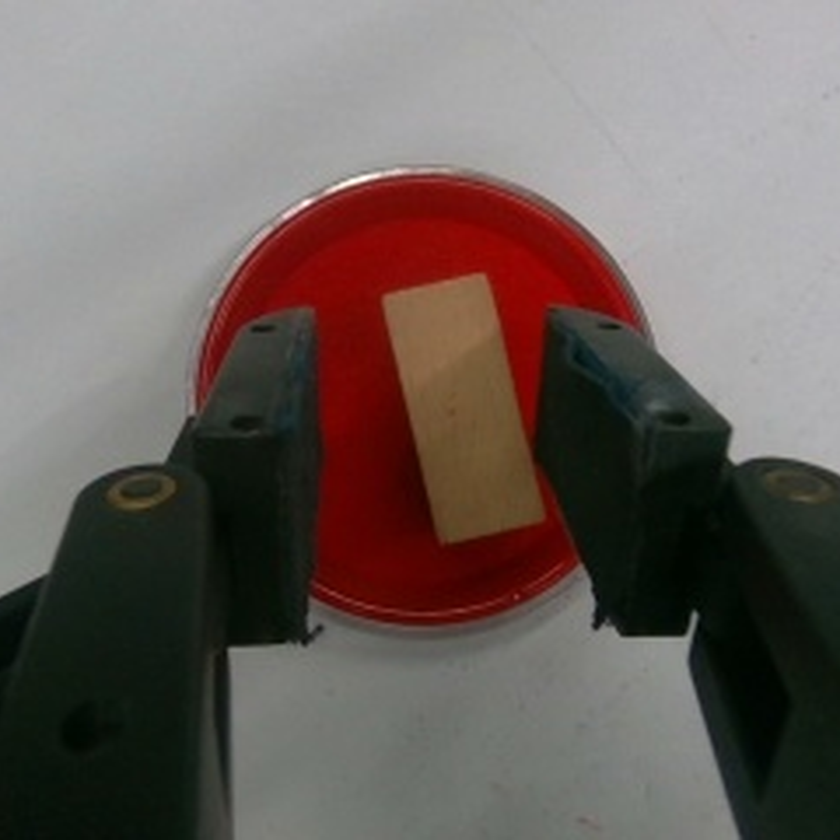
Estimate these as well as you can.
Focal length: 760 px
Give me the width of the wooden block, please. Measure in mm.

About 14 millimeters.

What is the longest dimension of the wooden block? Measure in mm.

About 35 millimeters.

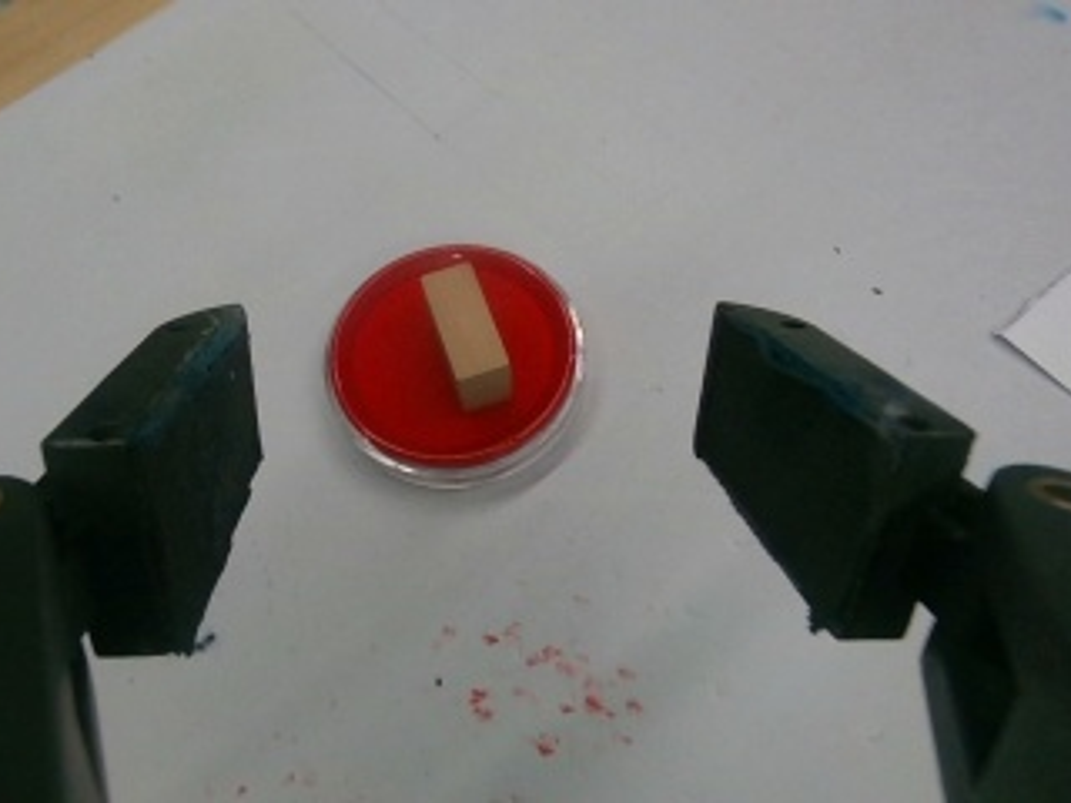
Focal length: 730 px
Give me the width of the red paint dish, please. Measure in mm.

About 76 millimeters.

